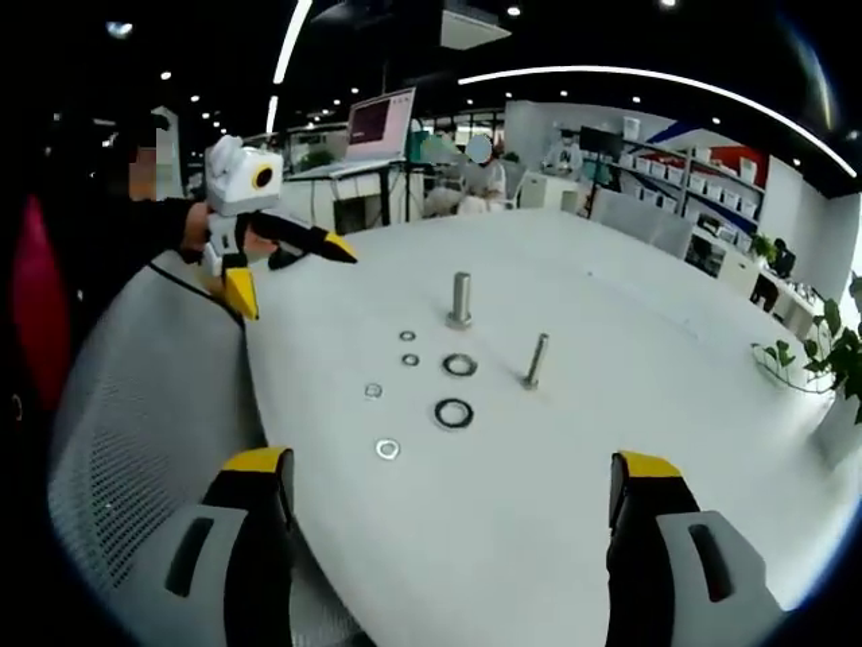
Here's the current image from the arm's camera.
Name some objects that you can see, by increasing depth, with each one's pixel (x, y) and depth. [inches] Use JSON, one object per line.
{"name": "small metal nut", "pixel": [388, 449], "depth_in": 8.2}
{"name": "silver metal bolt", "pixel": [529, 382], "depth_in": 10.4}
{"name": "silver metal bolt", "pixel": [459, 317], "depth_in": 13.3}
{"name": "laptop", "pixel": [377, 130], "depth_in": 29.5}
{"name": "white storage bin", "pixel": [632, 126], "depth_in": 111.6}
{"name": "white storage bin", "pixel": [657, 169], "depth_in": 113.8}
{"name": "white storage bin", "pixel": [668, 204], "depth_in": 117.2}

